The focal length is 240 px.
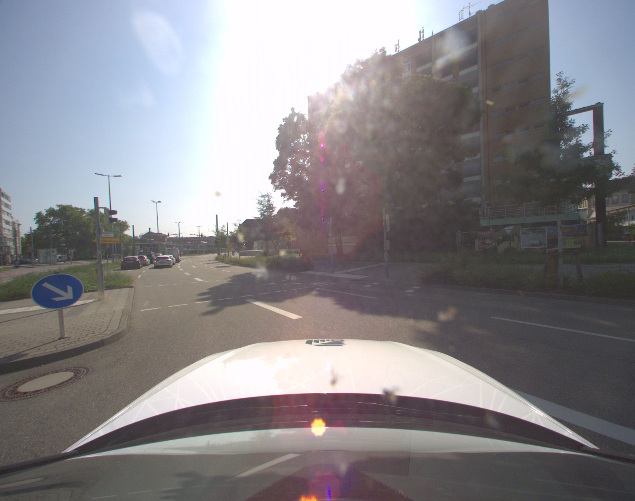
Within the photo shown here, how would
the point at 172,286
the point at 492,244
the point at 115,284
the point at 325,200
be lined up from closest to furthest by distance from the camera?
1. the point at 115,284
2. the point at 172,286
3. the point at 492,244
4. the point at 325,200

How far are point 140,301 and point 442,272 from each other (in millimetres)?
10775

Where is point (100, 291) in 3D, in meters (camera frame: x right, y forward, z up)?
(-4.08, 4.38, -0.77)

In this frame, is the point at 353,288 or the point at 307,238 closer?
the point at 353,288

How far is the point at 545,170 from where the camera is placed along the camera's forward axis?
22.1 feet

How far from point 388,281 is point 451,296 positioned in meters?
3.68

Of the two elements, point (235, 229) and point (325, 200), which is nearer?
point (325, 200)

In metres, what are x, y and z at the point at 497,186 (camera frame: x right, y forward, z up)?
(6.00, 8.13, 2.10)

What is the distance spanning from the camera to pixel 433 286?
9.17 m

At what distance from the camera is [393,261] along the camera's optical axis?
18684 mm

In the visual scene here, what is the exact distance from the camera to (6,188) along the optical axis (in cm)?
432

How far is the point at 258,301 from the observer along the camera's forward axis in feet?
24.4

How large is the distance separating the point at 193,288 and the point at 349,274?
8043 mm

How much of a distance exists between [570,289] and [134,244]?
11.1 meters

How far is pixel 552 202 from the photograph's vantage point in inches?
279

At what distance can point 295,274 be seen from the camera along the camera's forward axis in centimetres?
1559

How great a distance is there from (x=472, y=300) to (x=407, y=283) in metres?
3.36

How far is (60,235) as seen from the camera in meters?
80.0

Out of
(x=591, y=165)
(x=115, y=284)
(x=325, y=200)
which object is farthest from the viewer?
(x=325, y=200)

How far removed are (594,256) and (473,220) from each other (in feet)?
43.1

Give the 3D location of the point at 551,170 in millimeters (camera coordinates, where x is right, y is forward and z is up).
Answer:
(6534, 6774, 2225)

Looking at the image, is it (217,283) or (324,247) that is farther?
(324,247)

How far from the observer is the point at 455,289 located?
826 centimetres
